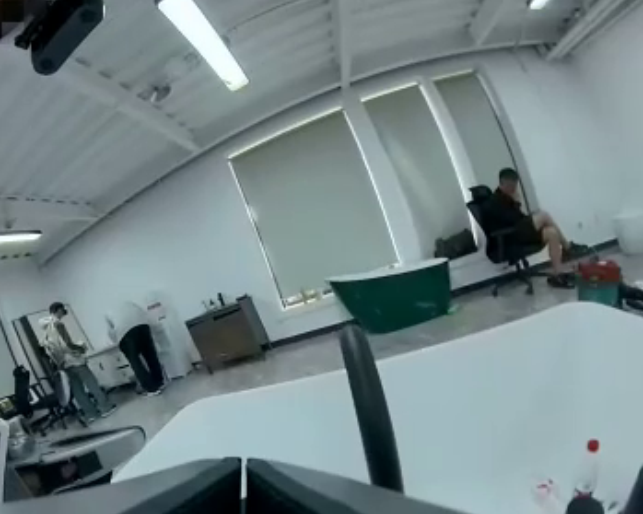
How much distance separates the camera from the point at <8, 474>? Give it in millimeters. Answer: approximately 71 millimeters
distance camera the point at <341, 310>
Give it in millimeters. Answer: approximately 3293 millimeters
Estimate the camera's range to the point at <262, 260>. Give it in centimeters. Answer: approximately 334.4 centimeters
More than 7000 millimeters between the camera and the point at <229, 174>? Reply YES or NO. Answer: NO
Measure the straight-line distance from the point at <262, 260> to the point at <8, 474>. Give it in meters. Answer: approximately 3.312 meters
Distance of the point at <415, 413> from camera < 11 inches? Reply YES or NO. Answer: NO
